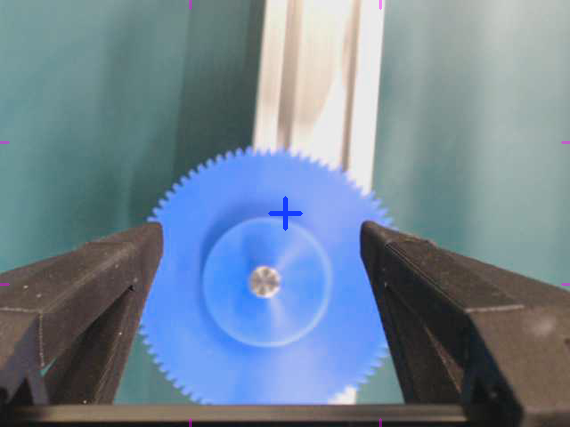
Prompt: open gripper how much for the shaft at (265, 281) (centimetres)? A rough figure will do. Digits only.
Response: 1

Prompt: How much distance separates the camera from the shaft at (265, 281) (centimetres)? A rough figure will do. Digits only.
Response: 20

